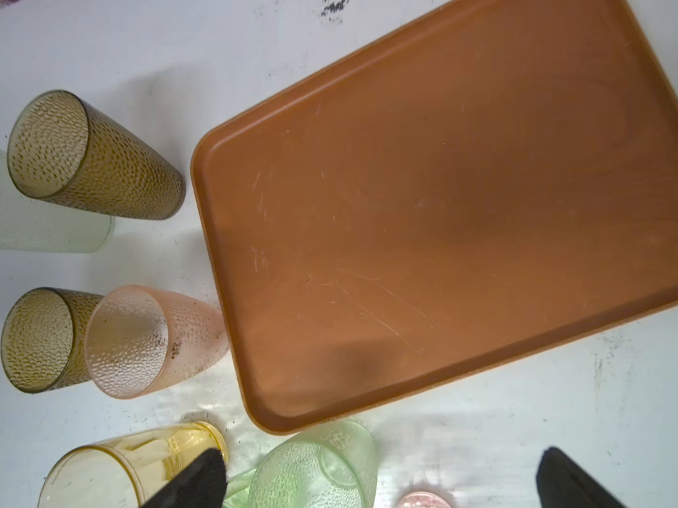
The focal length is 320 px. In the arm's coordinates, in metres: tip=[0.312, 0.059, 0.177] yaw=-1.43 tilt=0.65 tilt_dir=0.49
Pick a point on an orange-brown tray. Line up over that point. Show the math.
Orange-brown tray: pixel (471, 199)
Where the gripper would land: (430, 382)
Gap right in the image ≈ 0.035 m
Gap up in the image ≈ 0.132 m
Image right, in the arm's axes = (cos(yaw), sin(yaw)) = (cos(-1.43), sin(-1.43)) = (0.140, -0.990)
Image up, in the arm's axes = (-sin(yaw), cos(yaw)) = (0.990, 0.140)
Move = gap right · image right + gap up · image up = 0.035 · (0.140, -0.990) + 0.132 · (0.990, 0.140) = (0.136, -0.016) m
Goal = tip + move = (0.312, 0.059) + (0.136, -0.016) = (0.448, 0.043) m
Distance to move = √(0.136² + (-0.016)²) = 0.137 m
Lined up before moving (within 0.02 m)? 0.137 ≥ 0.02, so no
